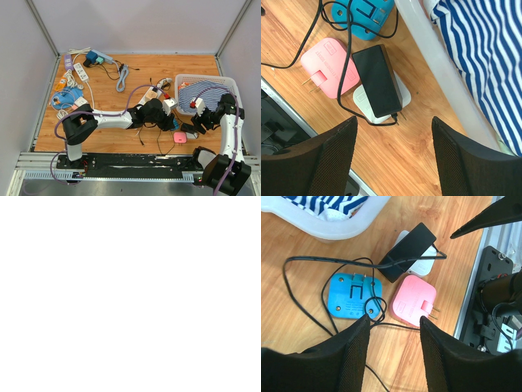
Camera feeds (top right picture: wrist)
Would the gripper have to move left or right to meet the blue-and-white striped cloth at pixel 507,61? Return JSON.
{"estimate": "right"}
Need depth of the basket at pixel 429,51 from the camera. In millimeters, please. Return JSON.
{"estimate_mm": 124}
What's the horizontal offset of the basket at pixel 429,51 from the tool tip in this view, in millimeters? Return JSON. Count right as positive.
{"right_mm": 26}
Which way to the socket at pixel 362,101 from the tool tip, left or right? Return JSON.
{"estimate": "left"}
